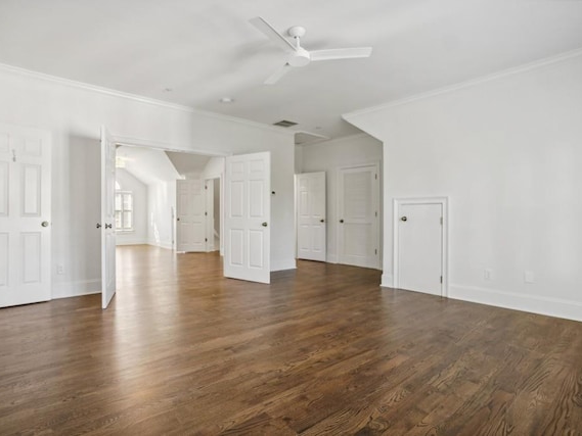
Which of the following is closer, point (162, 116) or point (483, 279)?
point (483, 279)

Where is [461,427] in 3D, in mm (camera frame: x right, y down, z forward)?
(896, 1102, 1803)

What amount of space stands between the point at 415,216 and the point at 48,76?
528 centimetres

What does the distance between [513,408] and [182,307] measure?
3.26 m

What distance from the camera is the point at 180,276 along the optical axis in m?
6.09

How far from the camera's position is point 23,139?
13.0 ft

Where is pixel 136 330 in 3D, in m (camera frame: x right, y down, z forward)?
(-1.48, 1.07, 3.20)

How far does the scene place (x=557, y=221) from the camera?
383cm

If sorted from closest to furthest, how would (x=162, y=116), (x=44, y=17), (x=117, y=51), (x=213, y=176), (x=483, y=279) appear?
(x=44, y=17) < (x=117, y=51) < (x=483, y=279) < (x=162, y=116) < (x=213, y=176)

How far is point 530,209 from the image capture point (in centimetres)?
401

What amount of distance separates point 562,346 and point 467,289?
1.56 metres

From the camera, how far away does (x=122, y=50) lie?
356 centimetres

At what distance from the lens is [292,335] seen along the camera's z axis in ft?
10.2

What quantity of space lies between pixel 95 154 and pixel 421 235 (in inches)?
188

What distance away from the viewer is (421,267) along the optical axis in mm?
4944

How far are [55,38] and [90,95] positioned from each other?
1.36 m

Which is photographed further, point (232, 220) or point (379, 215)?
point (379, 215)

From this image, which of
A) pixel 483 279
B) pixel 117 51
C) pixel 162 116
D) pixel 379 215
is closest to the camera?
pixel 117 51

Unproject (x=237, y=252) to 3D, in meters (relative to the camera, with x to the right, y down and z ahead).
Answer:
(-0.92, 0.60, 5.82)

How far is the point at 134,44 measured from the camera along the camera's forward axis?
343cm

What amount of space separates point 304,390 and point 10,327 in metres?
2.99

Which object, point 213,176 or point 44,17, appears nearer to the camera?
point 44,17

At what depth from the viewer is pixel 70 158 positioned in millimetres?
4489
